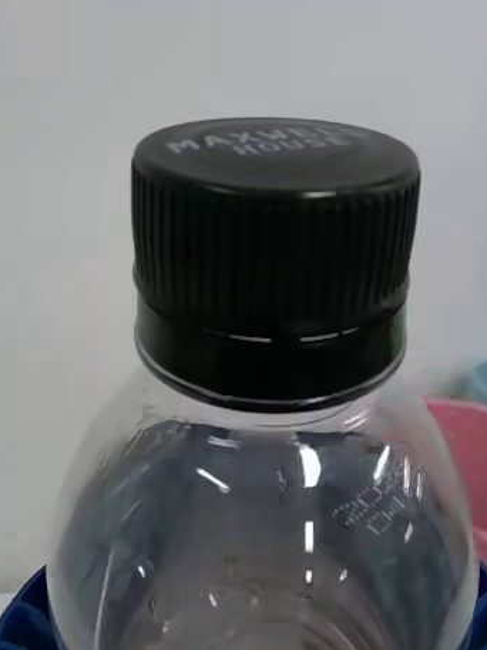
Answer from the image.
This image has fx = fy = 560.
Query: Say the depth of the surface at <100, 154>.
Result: 36.7 centimeters
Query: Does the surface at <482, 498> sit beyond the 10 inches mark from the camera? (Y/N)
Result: Y
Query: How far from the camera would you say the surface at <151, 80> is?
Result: 36.2 centimeters
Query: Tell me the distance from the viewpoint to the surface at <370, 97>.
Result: 40.7 centimeters
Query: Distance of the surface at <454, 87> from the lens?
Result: 42.3 centimeters
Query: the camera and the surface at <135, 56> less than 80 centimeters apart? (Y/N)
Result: Y
